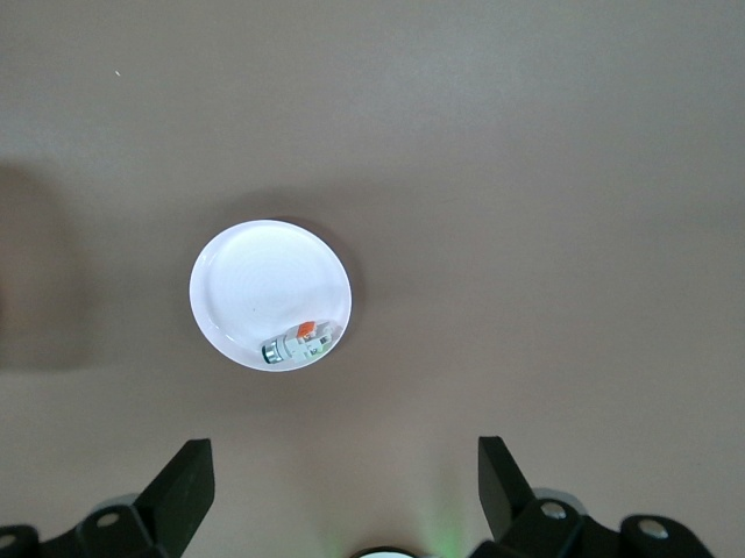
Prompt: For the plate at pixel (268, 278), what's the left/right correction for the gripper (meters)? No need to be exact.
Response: About 0.11 m to the left, I think.

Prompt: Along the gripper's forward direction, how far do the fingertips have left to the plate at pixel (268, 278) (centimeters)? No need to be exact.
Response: That'd be 36 cm.

